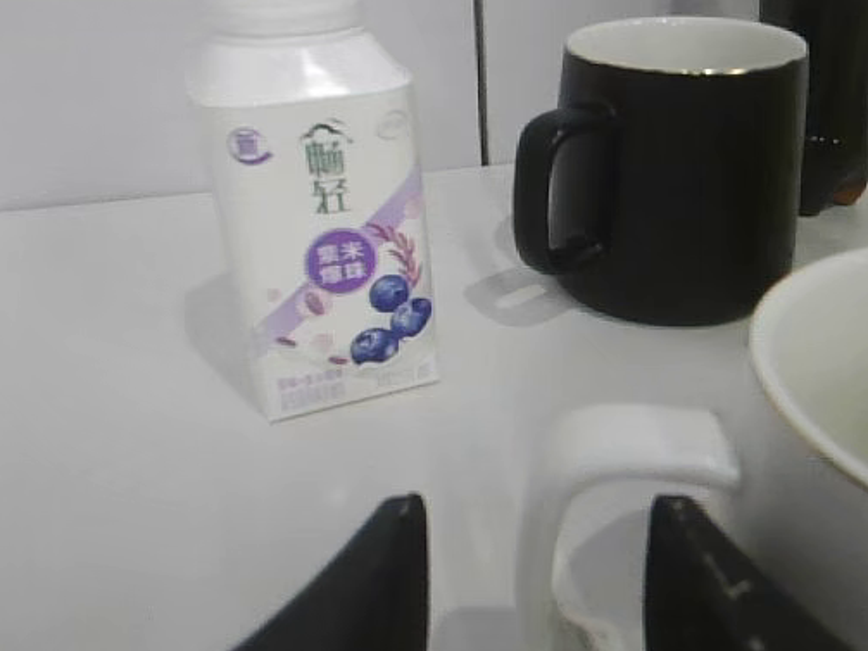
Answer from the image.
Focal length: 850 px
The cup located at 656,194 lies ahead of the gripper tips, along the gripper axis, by 16.9 cm.
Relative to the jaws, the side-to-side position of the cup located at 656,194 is 4.1 cm to the right.
